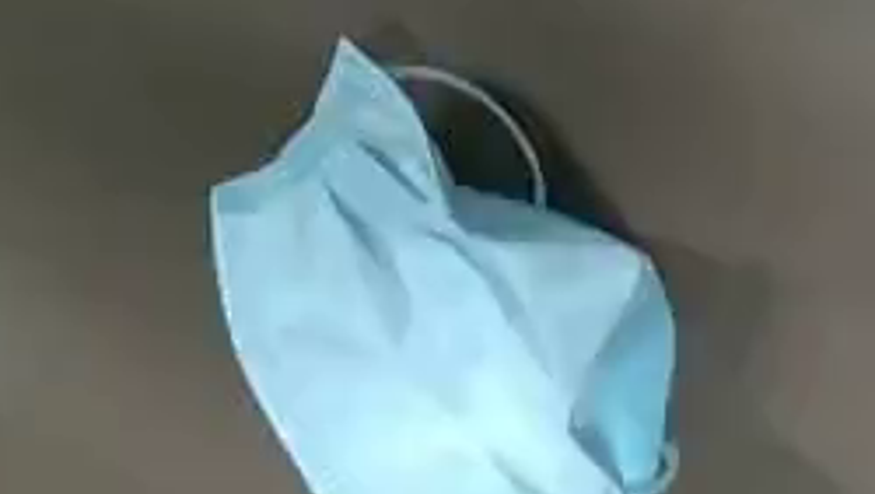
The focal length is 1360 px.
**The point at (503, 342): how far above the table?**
around 3.5 cm

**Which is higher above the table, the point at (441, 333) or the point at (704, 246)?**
the point at (441, 333)

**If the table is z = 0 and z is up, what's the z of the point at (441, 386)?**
around 2.8 cm

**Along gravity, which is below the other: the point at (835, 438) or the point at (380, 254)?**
the point at (835, 438)

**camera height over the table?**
around 27.8 cm

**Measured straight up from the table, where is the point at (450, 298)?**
around 2.9 cm

